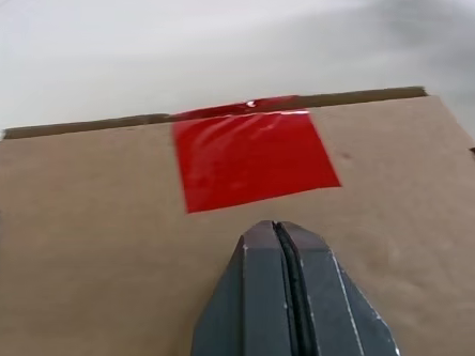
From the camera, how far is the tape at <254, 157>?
Approximately 11.9 cm.
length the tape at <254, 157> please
Approximately 4.2 cm.
